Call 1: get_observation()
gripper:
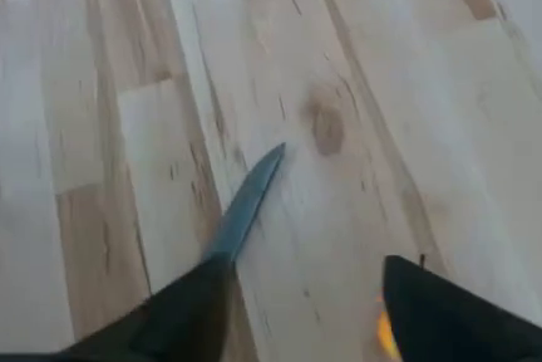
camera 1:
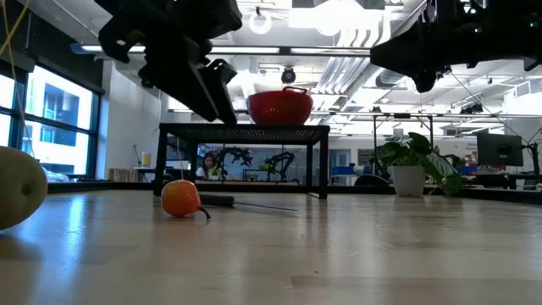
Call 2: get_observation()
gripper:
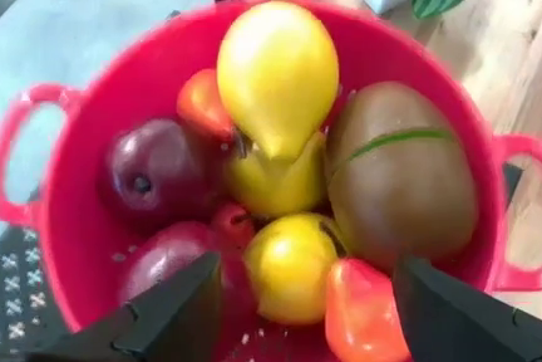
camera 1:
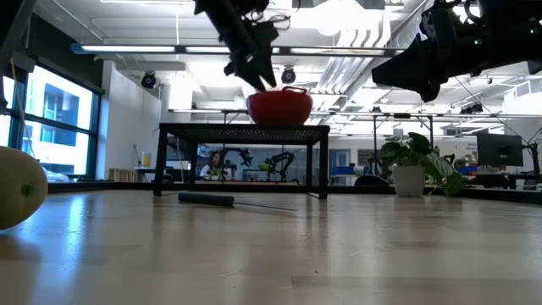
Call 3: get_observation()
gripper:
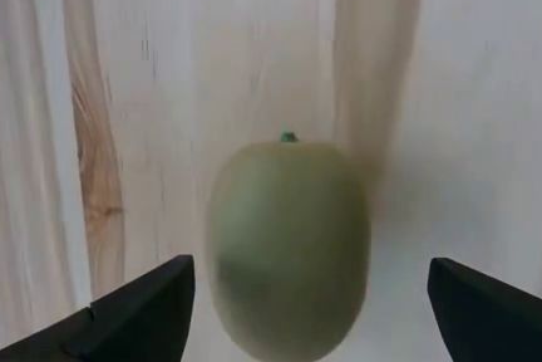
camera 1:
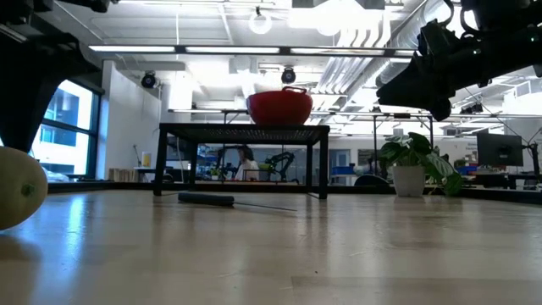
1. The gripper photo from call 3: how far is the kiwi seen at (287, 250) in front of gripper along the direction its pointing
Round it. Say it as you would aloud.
one centimetre
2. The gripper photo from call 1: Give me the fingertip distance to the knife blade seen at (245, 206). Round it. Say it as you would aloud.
eleven centimetres
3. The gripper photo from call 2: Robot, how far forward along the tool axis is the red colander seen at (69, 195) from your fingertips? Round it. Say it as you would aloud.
three centimetres
